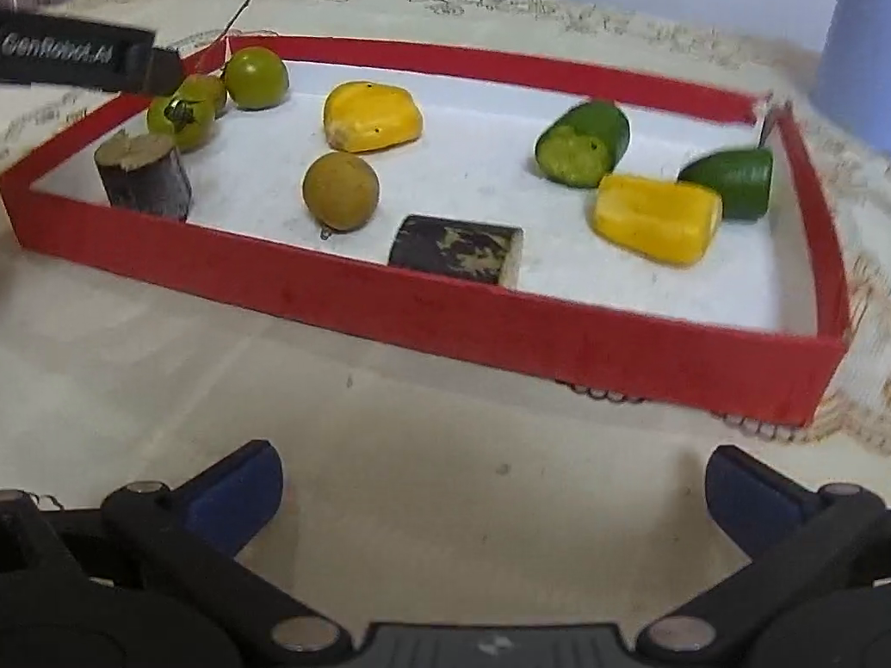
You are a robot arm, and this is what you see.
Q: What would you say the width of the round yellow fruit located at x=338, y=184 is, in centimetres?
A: 3.0
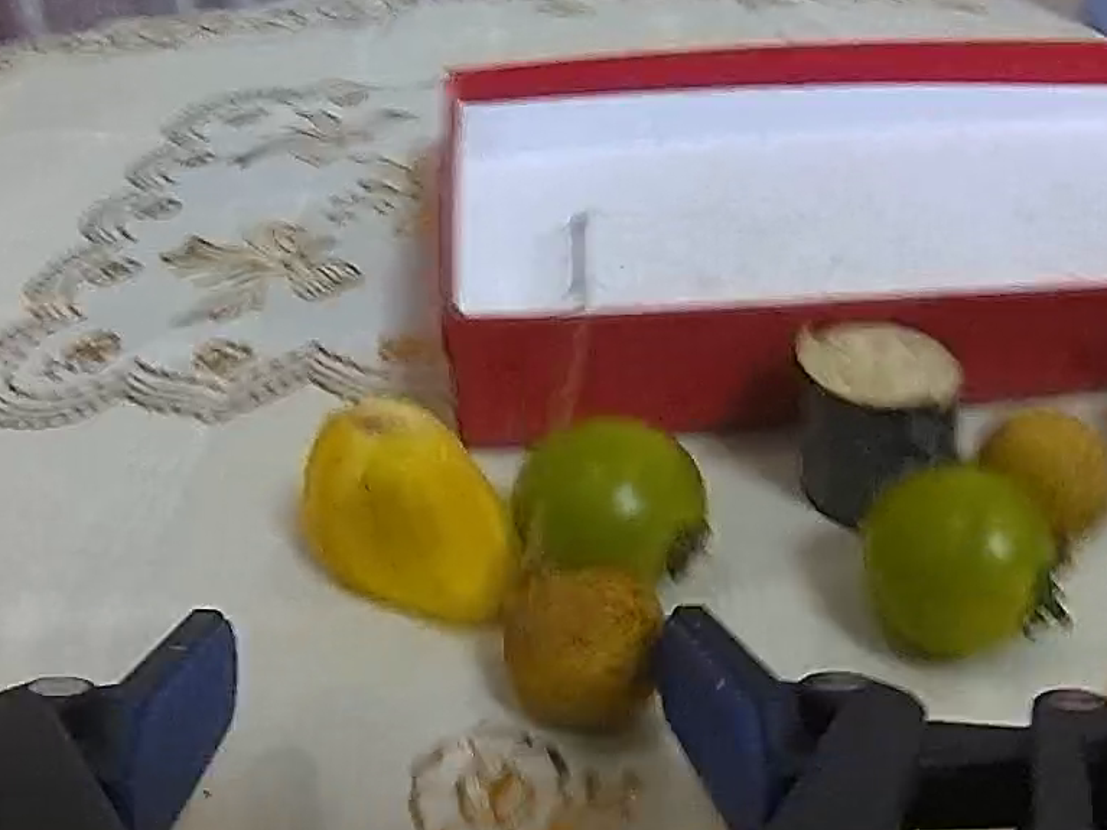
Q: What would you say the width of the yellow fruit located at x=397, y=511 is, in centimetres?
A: 4.1
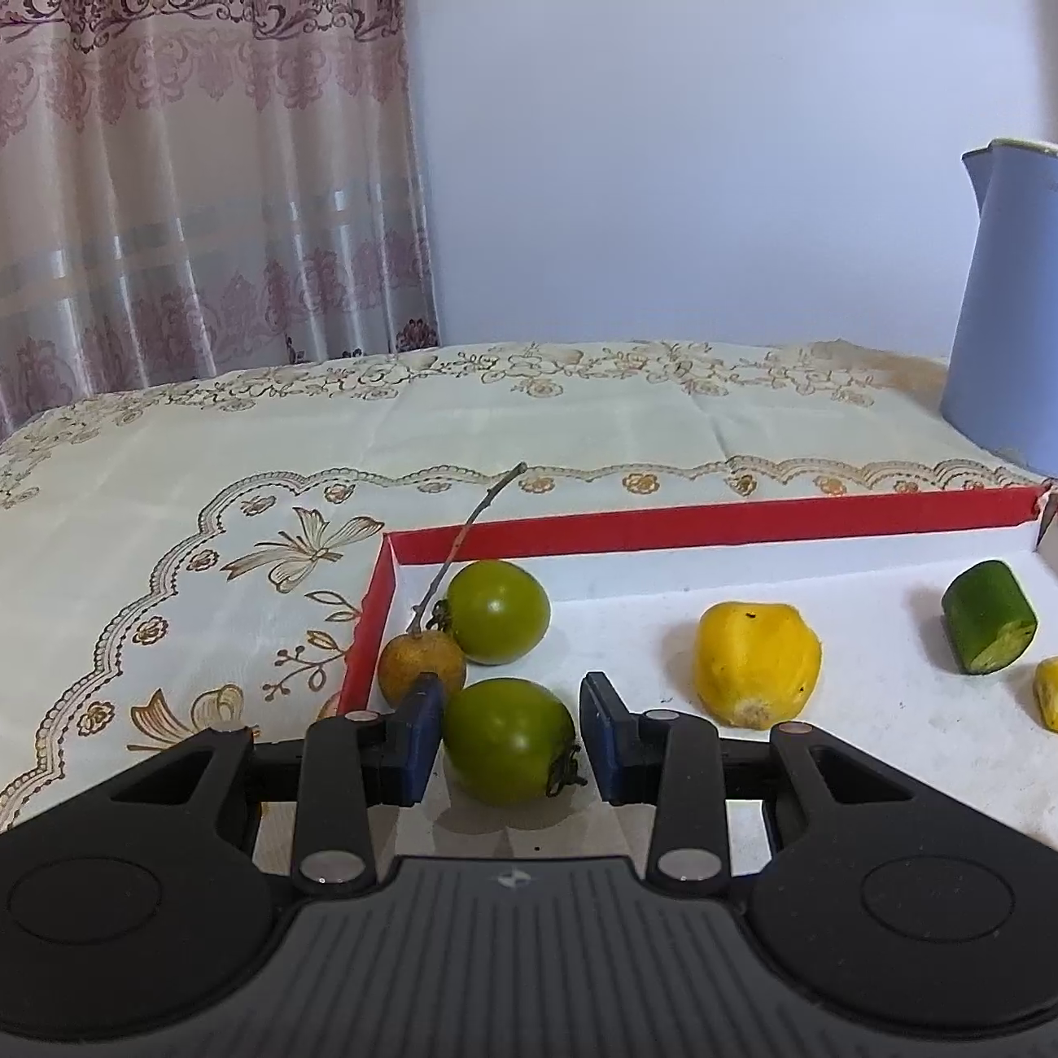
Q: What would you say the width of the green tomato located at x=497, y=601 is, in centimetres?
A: 3.2
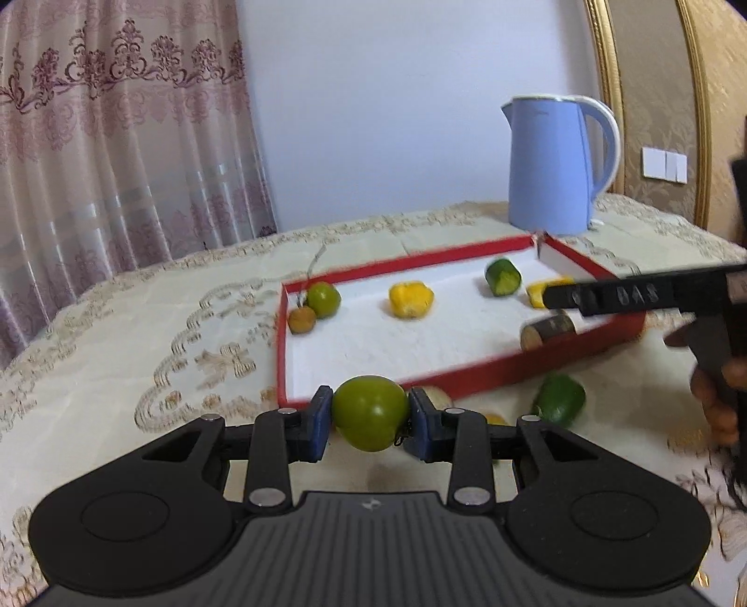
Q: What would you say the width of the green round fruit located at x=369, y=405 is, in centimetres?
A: 2.9
